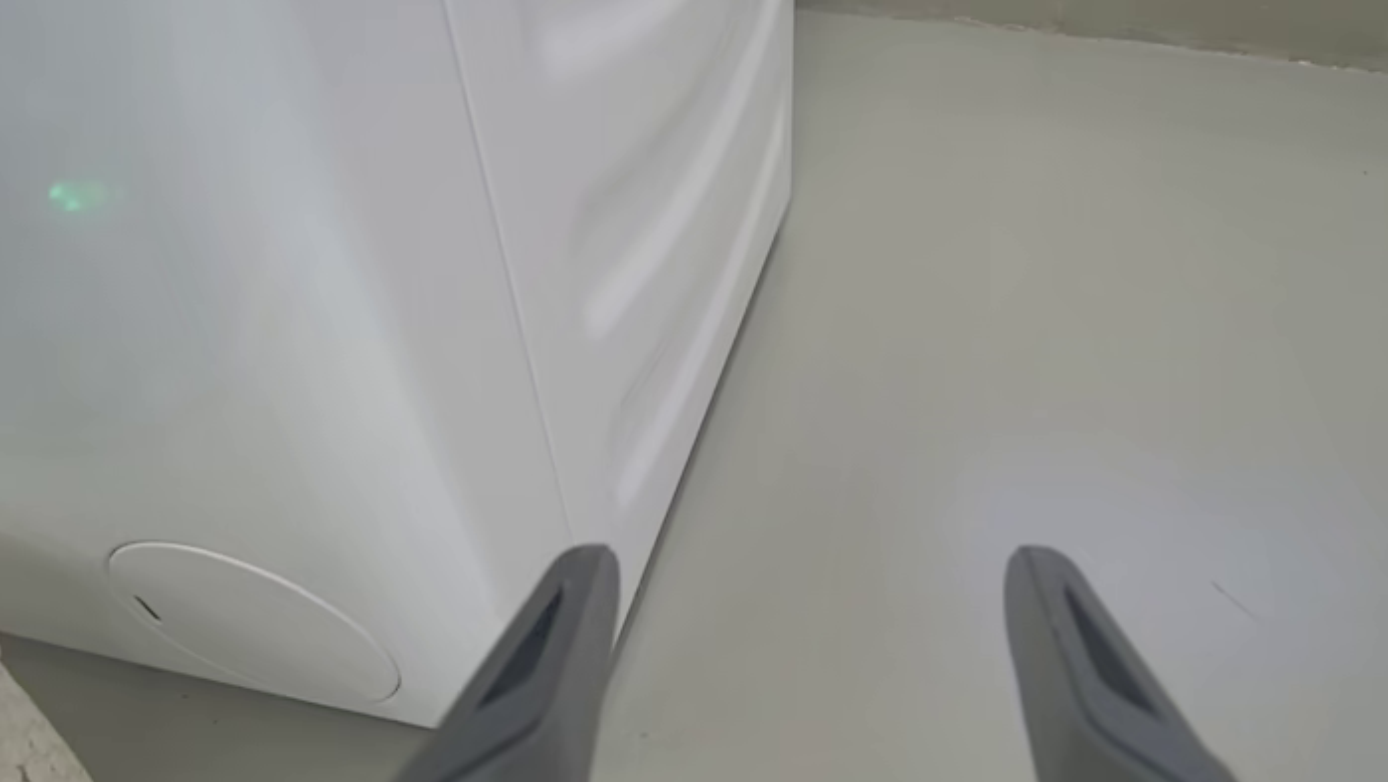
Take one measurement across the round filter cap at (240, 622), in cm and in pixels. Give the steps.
Physical span ≈ 10.7 cm
Edge pixels: (110, 585), (398, 667)
Span in pixels = √((398 − 110)² + (667 − 585)²) = 299 px
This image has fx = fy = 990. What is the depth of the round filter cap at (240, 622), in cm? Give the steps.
Depth = focal length × physical span / span in pixels = 990 × 10.7 / 299 = 35.4 cm
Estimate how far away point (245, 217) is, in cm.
19.8
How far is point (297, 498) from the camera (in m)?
0.273
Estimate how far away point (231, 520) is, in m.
0.292
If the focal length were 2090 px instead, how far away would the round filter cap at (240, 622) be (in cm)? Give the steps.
Depth = focal length × physical span / span in pixels = 2090 × 10.7 / 299 = 74.8 cm
